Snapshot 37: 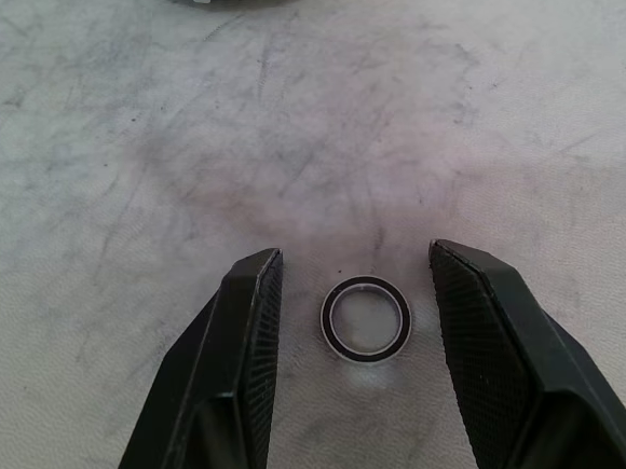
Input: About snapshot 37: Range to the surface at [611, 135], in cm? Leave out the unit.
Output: 11.3
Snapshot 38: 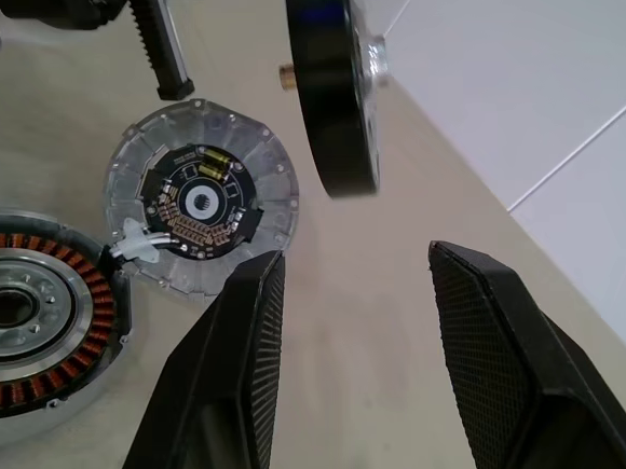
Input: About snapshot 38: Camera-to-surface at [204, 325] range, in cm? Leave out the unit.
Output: 7.1
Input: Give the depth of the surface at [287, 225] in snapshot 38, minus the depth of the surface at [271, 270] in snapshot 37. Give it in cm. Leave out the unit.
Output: 8.8
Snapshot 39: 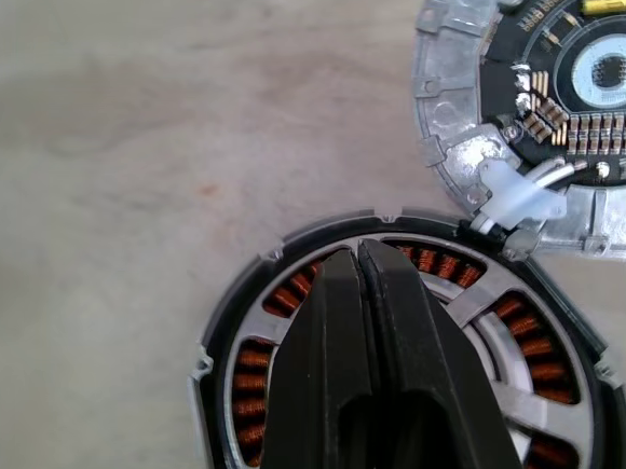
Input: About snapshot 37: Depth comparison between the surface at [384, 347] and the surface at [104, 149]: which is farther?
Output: surface at [104, 149]
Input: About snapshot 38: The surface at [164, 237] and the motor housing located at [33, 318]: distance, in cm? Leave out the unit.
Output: 5.9
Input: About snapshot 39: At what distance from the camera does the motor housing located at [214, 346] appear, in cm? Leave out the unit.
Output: 11.4
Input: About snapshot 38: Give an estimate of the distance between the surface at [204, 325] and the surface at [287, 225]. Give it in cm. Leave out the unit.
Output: 11.5
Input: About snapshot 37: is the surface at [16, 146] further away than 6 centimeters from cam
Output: Yep.
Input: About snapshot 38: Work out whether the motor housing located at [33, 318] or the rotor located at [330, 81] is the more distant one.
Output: motor housing
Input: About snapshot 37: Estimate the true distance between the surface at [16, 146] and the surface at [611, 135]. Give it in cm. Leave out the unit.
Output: 16.7
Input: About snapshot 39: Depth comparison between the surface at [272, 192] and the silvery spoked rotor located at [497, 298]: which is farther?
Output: surface at [272, 192]
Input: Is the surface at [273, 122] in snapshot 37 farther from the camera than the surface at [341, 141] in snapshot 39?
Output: Nope.
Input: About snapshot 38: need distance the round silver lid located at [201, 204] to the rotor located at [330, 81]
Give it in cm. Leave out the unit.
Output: 10.2
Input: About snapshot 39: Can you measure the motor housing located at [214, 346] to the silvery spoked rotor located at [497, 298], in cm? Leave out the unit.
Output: 7.4
